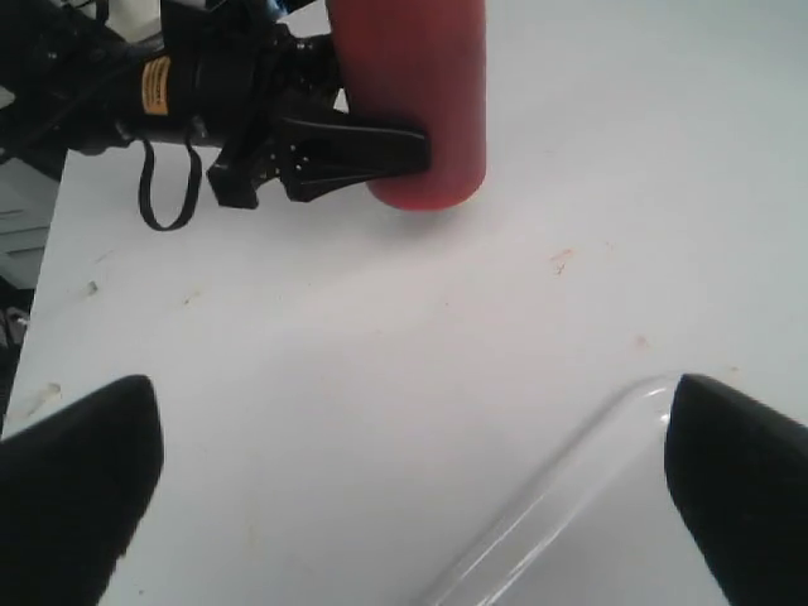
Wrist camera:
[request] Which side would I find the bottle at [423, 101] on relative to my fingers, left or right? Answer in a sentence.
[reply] The bottle at [423, 101] lies to the gripper's right.
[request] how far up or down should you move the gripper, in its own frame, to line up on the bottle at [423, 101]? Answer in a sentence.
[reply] It's 4.9 cm up in the gripper's frame.
